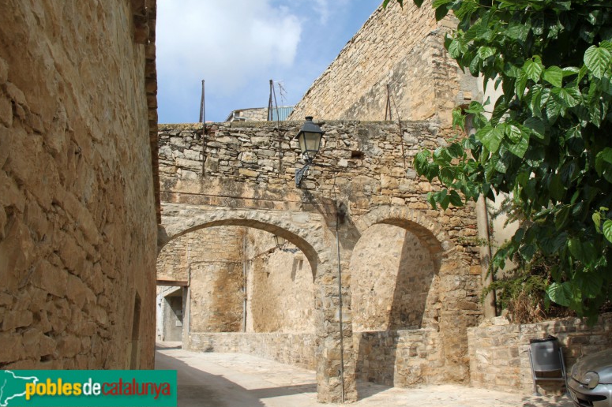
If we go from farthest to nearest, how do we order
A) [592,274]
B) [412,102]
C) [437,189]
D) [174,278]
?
[174,278]
[412,102]
[437,189]
[592,274]

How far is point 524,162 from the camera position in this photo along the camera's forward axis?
11.1 feet

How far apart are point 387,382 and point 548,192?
250 inches

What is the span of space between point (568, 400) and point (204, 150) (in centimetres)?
610

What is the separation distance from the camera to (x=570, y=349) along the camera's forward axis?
6.74 m

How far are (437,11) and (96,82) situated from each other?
278 centimetres

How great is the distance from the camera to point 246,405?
740 cm

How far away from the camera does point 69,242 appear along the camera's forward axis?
1.79 m

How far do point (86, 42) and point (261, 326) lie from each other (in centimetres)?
1583

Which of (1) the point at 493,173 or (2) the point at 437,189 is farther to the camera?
(2) the point at 437,189

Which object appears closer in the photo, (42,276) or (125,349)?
(42,276)

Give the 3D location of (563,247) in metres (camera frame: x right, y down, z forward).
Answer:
(1.65, 0.28, 3.34)

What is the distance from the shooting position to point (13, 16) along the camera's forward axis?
1214mm

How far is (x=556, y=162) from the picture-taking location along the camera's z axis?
344 cm

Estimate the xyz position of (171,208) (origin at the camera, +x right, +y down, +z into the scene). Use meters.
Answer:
(-1.98, 0.08, 7.71)

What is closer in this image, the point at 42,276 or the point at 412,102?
the point at 42,276

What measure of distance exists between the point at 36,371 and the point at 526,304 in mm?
7813

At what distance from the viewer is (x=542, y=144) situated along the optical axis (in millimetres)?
3324

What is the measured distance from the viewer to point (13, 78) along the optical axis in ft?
4.10

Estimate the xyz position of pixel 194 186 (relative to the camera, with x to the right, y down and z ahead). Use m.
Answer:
(-1.69, -0.26, 7.93)

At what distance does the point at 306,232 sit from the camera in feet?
27.6

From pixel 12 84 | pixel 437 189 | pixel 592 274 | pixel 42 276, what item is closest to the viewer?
pixel 12 84

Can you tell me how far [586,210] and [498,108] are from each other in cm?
87
